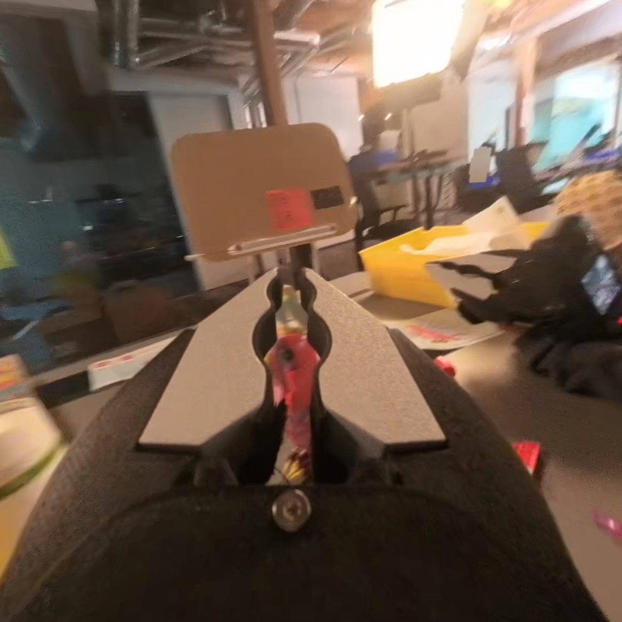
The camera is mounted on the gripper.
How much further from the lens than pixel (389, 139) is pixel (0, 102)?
1.29 meters.
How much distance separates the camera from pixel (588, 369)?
0.30 meters.
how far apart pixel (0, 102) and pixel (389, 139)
4.87 meters.
